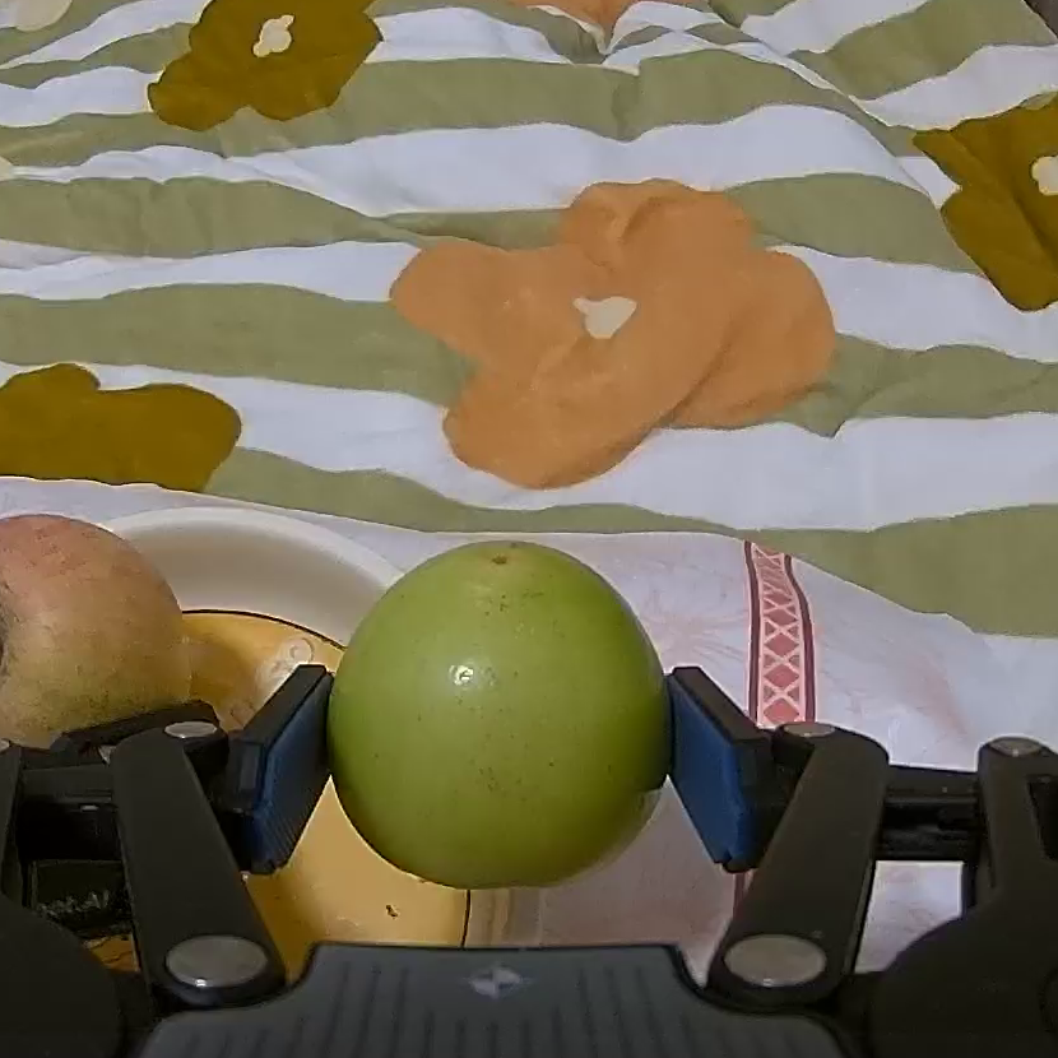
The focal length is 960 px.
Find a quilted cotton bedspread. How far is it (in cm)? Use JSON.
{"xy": [743, 219], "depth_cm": 60.8}
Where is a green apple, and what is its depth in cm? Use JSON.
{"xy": [495, 702], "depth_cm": 11.5}
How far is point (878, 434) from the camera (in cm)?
50.3
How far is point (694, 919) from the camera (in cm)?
20.6
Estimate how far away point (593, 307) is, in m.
0.592
